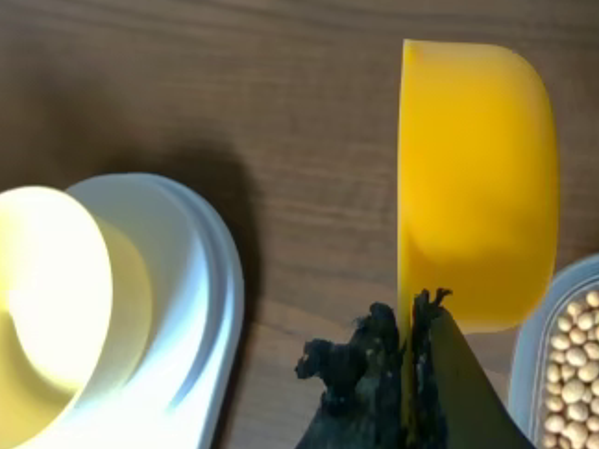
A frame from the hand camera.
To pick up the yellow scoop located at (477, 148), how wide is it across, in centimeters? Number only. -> 3.0
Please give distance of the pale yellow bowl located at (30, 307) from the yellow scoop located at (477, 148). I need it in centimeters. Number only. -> 30.2
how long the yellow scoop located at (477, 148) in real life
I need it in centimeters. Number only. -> 5.8
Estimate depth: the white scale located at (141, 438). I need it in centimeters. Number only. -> 29.6
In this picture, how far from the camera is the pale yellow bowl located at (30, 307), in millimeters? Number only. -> 315
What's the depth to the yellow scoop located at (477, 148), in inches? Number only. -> 4.4
